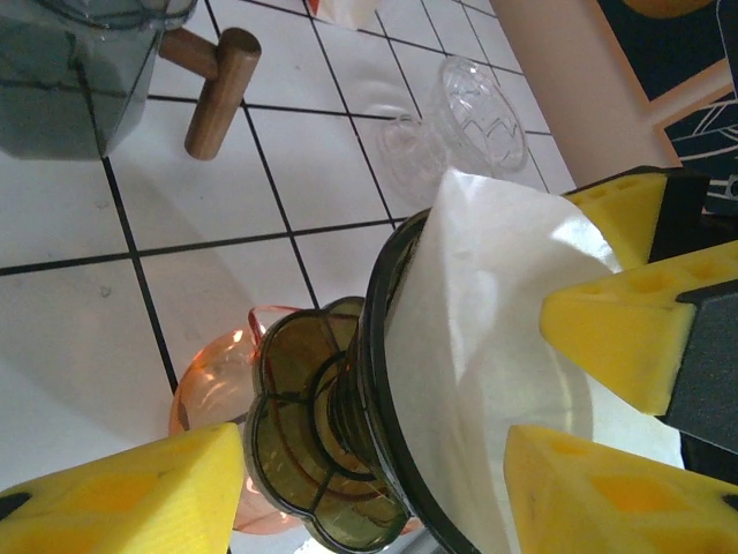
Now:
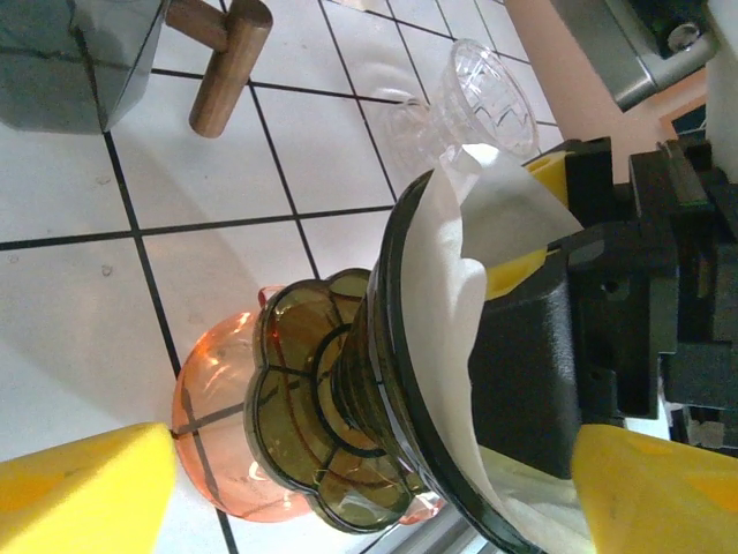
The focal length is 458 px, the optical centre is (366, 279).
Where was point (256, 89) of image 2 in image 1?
[250, 110]
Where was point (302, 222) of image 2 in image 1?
[296, 239]
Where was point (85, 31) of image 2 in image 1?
[85, 63]
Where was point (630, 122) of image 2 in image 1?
[624, 130]
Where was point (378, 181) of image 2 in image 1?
[372, 197]
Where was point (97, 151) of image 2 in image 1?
[96, 177]
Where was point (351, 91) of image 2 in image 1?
[344, 109]
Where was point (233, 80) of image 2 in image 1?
[224, 106]
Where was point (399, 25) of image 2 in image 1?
[391, 42]
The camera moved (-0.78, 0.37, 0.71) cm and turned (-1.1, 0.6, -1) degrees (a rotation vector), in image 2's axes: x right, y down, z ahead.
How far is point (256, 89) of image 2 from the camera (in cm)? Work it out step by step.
In image 1: (250, 110)
Lens distortion: small
Corrected for the turn = (250, 110) rotated by (1.1, -0.6, 1) degrees = (247, 97)
Parallax in x = 247 - 256 = -9 px, too small to triangulate
Estimated depth ≈ 31.2 cm
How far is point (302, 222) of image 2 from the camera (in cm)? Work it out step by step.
In image 1: (296, 239)
Lens distortion: small
Corrected for the turn = (296, 239) rotated by (1.1, -0.6, 1) degrees = (292, 229)
Parallax in x = 292 - 302 = -10 px
Pixels from centre = 292 - 366 = -74 px
Depth = (focal length × move right - pixels from centre × move ahead) / parallax = (458 × (-0.78) - (-74) × 0.71) / (-10) = (-357.24 - (-52.54)) / (-10) = -304.7 / (-10) = 30.5 cm
